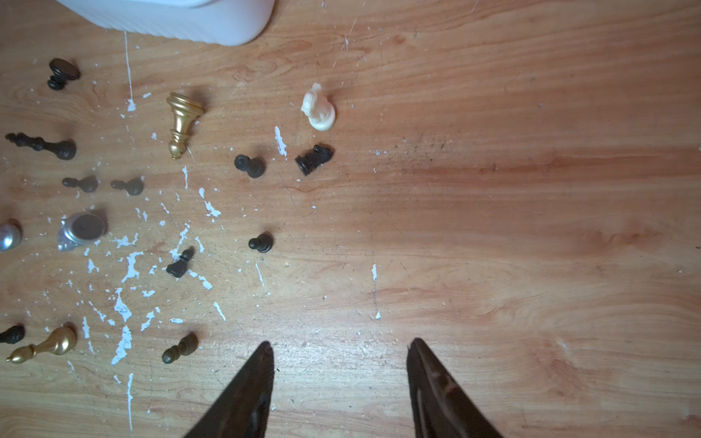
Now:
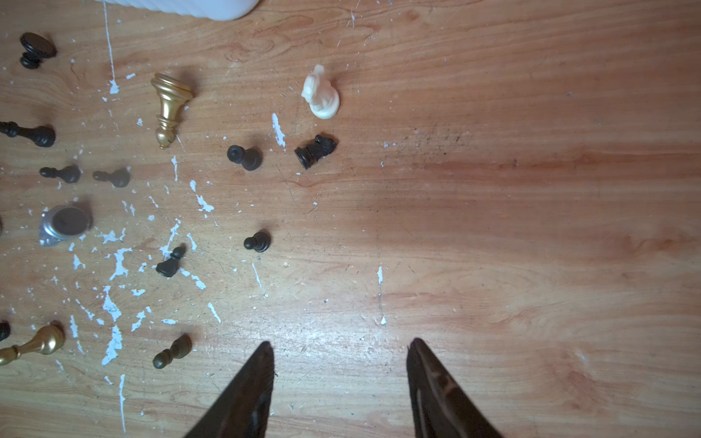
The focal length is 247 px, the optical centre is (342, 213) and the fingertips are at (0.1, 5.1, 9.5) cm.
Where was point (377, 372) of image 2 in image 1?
[373, 365]
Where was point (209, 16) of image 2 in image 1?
[219, 42]
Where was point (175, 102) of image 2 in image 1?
[187, 117]
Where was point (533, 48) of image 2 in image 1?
[506, 66]
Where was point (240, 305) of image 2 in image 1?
[244, 303]
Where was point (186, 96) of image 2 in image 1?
[197, 112]
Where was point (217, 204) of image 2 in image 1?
[224, 209]
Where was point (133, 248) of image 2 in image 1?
[144, 251]
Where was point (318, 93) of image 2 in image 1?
[316, 108]
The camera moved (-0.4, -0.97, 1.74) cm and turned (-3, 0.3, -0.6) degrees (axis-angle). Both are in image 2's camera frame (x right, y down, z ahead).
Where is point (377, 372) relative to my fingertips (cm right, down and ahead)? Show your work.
Same point in image 1: (373, 365)
Lens distortion: small
With the camera's turn undone = (373, 365) rotated by (3, -0.3, 0.6) degrees = (369, 348)
Disparity in y = 348 - 372 = -24 px
Pixels from centre = 348 - 213 = 135 px
Depth = (focal length × move down - pixels from centre × move ahead) / disparity = (247 × (-0.97) - 135 × 1.74) / (-24) = (-239.59 - 234.9) / (-24) = -474.49 / (-24) = 19.8 cm
Right of the camera ≈ 2.8 cm
Down from the camera ≈ 11.9 cm
From the fingertips = (right, down, depth) - fingertips = (2.8, 11.9, 19.8) - (0.1, 5.1, 9.5) = (2.7, 6.8, 10.3) cm
If I closed now, would that point be between the fingertips? no
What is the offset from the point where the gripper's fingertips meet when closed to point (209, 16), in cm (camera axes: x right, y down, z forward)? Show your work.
Same point in image 1: (219, 42)
Lens distortion: small
With the camera's turn undone = (219, 42) rotated by (3, -0.3, 0.6) degrees = (214, 20)
Disparity in x = 214 - 209 = 5 px, too small to triangulate
Estimated depth ≈ 20.7 cm
Right of the camera ≈ -11.2 cm
Down from the camera ≈ -15.5 cm
From the fingertips = (right, down, depth) - fingertips = (-11.2, -15.5, 20.7) - (0.1, 5.1, 9.5) = (-11.3, -20.6, 11.2) cm
If I closed now, would that point be between the fingertips? no
